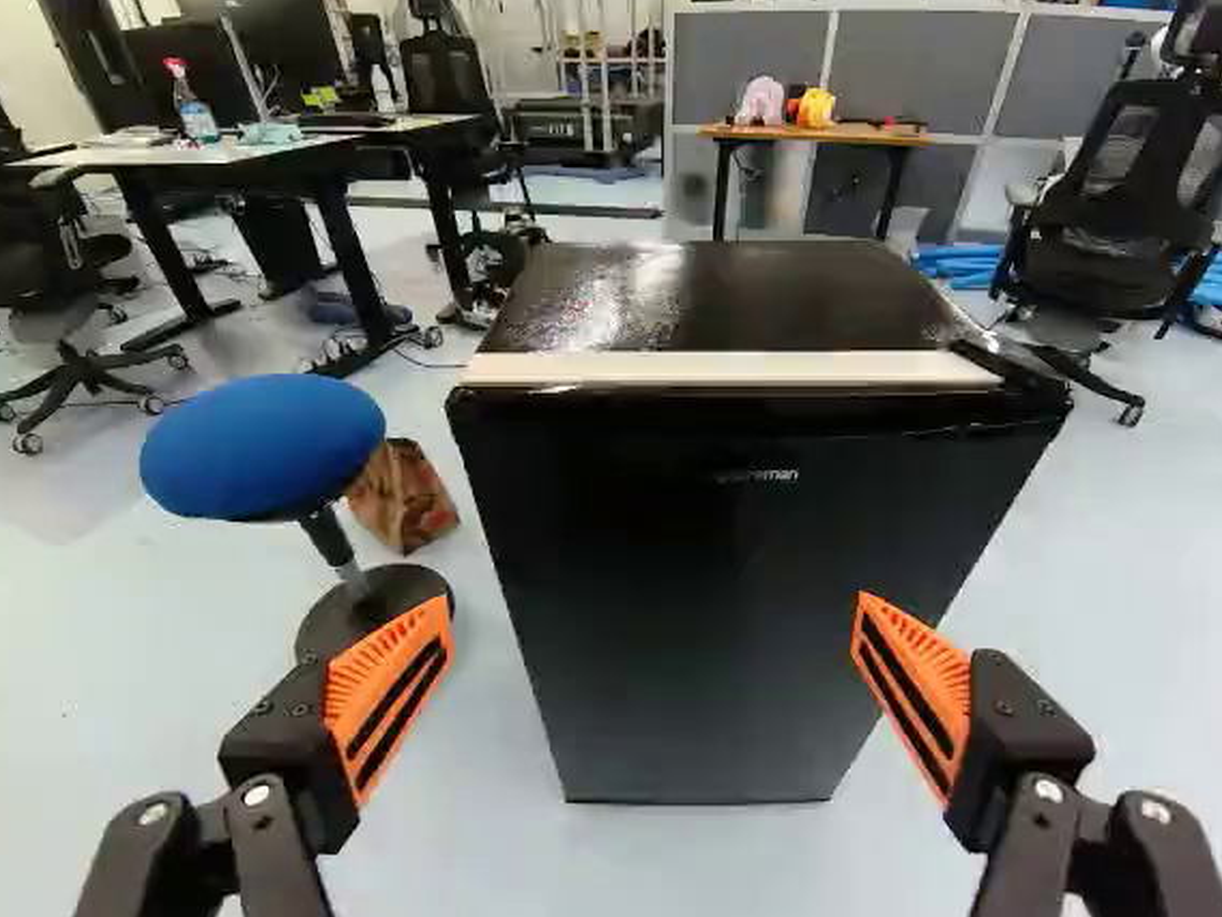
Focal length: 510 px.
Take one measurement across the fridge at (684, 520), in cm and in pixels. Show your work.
True size ~ 78.3 cm
Edge pixels: (548, 740), (859, 241)
Size in the image = sqrt((859 - 548)**2 + (740 - 241)**2) = 588 px
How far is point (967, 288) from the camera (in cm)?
259.7
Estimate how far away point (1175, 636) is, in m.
1.125
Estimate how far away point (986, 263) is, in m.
2.574
